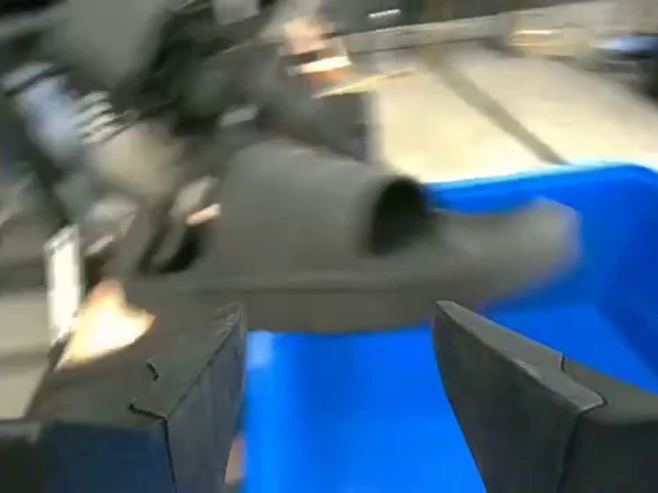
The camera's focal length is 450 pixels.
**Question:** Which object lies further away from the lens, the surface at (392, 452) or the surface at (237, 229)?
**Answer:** The surface at (392, 452)

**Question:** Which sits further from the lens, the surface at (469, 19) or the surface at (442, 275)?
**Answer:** The surface at (469, 19)

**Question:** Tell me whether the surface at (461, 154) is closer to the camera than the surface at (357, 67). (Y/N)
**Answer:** Y

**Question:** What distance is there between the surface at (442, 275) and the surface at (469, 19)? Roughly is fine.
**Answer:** 502 centimeters

